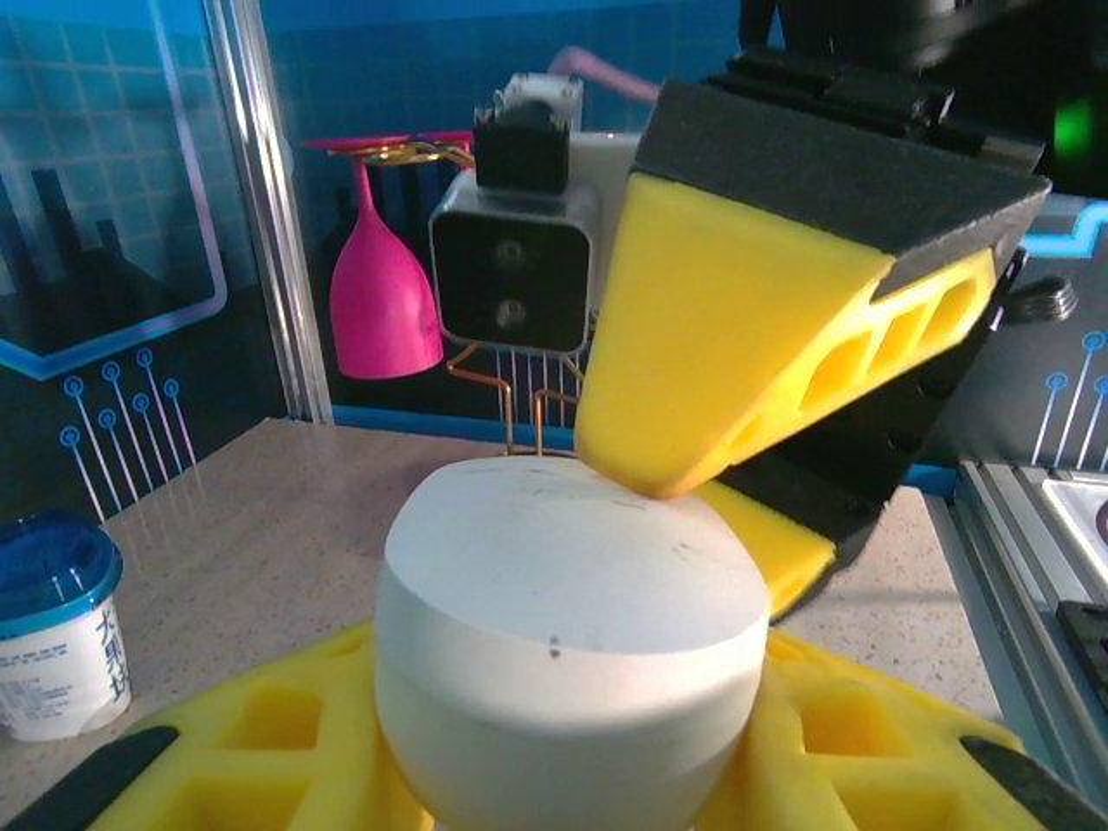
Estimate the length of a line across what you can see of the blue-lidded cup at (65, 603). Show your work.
True size ≈ 12.8 cm
Opposite edges: (65, 513), (65, 736)
Size in the image = 736 - 513 = 223 px
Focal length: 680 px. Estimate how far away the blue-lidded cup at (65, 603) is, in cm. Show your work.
Distance from the camera = focal length · true size / size in the image = 680 · 12.8 / 223 = 39.0 cm
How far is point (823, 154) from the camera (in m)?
0.090
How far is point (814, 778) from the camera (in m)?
0.056
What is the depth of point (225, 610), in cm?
48.8
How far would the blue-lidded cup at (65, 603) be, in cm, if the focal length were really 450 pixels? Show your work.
Distance from the camera = focal length · true size / size in the image = 450 · 12.8 / 223 = 25.8 cm
